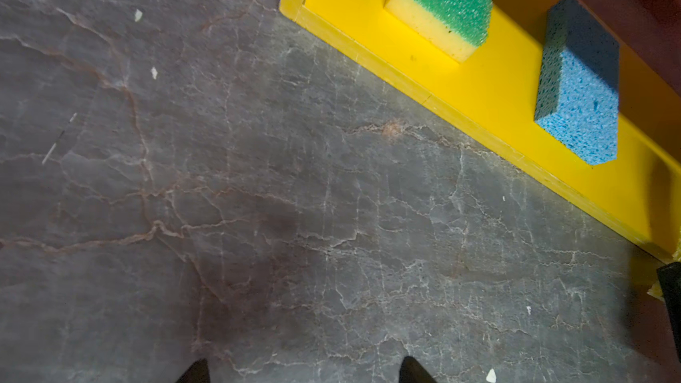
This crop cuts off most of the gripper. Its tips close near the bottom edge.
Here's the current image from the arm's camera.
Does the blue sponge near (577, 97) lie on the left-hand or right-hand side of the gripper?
right
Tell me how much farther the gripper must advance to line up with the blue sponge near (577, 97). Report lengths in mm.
170 millimetres
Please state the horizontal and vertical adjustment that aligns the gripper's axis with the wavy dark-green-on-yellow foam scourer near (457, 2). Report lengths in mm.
101 millimetres right / 126 millimetres up
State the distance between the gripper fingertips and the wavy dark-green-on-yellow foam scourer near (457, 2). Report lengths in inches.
8.7 inches
